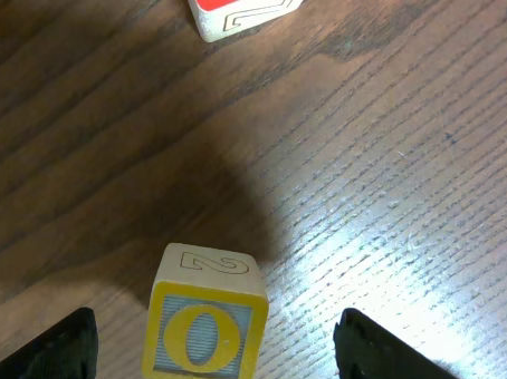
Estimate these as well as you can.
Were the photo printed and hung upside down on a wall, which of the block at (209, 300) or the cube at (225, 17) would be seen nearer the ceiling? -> the block
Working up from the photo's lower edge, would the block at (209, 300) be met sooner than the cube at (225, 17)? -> yes
